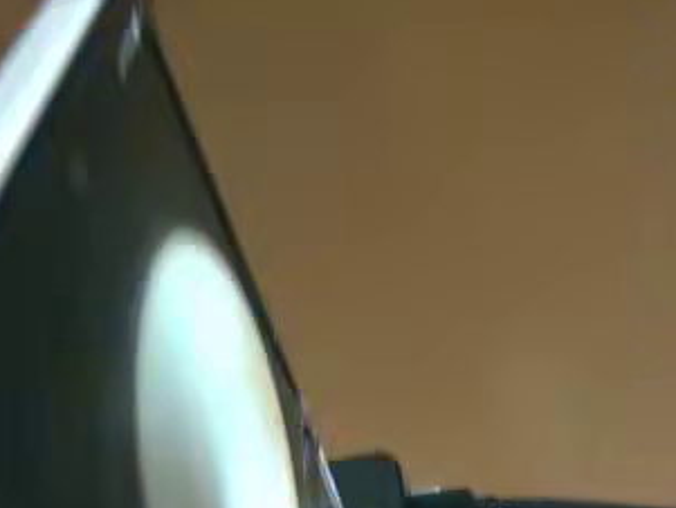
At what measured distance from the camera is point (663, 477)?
83.6 cm

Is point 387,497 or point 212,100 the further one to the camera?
point 212,100

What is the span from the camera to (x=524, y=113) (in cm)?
80.8

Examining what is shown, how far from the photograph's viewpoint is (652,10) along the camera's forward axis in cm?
77.2

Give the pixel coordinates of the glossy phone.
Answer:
(72, 336)

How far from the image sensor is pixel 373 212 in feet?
2.81

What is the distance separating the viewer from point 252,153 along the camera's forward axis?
87.8cm

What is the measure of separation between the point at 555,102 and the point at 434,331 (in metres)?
0.29

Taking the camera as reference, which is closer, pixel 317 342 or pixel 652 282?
pixel 652 282

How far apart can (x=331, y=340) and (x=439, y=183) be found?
9.05 inches

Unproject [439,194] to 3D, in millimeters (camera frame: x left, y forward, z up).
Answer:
(-115, 838, 67)

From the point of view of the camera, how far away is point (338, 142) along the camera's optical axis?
85.4cm

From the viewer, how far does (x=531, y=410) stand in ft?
2.80

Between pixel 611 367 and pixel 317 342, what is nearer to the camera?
pixel 611 367

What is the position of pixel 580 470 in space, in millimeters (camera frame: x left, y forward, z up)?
(-289, 854, -259)

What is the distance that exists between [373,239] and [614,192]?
0.27 meters

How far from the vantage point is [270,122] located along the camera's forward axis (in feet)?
2.85

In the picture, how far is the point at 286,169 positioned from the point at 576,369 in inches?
16.18
